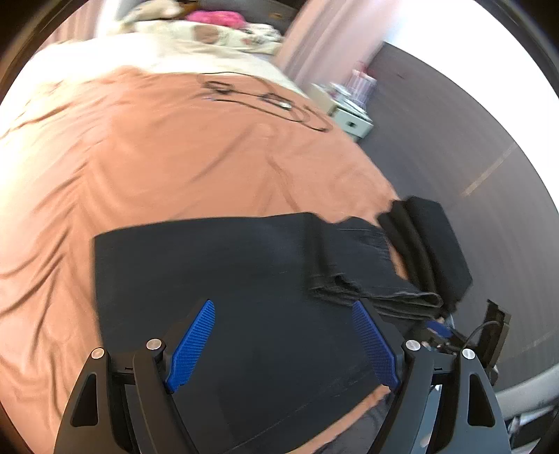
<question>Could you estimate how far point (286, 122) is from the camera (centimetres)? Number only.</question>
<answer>48.6</answer>
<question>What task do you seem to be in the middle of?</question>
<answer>Folding a dark garment</answer>
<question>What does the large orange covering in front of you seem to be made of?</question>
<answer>Fabric</answer>
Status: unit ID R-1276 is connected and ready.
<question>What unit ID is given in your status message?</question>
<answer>The unit ID is R-1276.</answer>
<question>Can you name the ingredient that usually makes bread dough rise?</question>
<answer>Yeast</answer>
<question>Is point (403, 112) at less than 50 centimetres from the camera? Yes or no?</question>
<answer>No</answer>
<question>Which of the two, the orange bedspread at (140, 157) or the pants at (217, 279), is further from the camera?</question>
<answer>orange bedspread</answer>
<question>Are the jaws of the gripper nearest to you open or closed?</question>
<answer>Open</answer>
